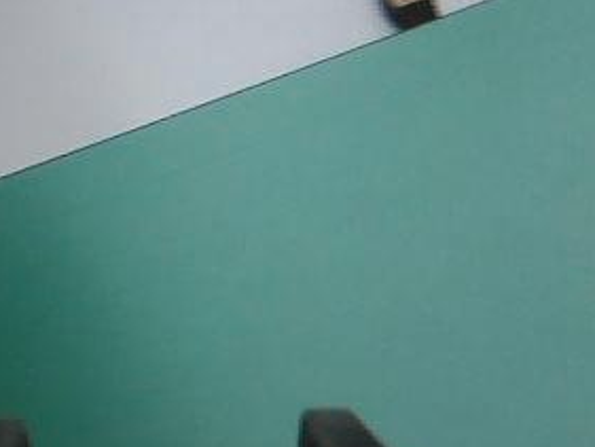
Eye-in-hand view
closer to camera (the point at 488,433 vs the point at 142,164): point at 488,433
closer to camera (the point at 320,299 vs the point at 276,94): point at 320,299
closer to camera (the point at 498,100 vs the point at 115,441): point at 115,441
